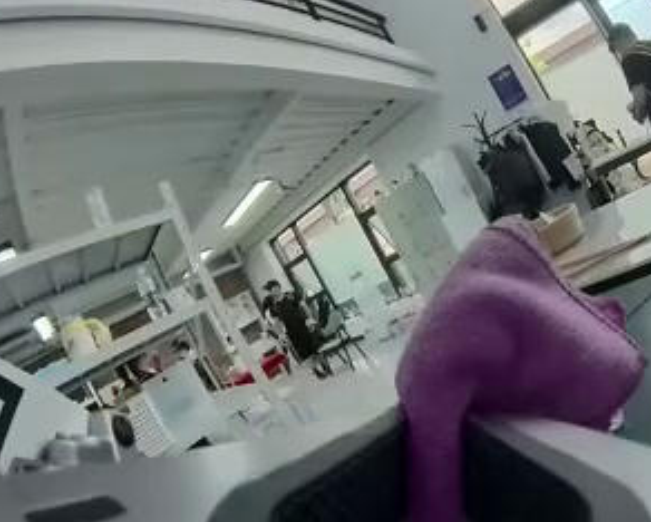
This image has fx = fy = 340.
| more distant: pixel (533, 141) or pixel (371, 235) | pixel (371, 235) |
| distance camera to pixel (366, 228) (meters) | 5.20 |
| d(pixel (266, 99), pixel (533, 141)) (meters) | 2.61 |
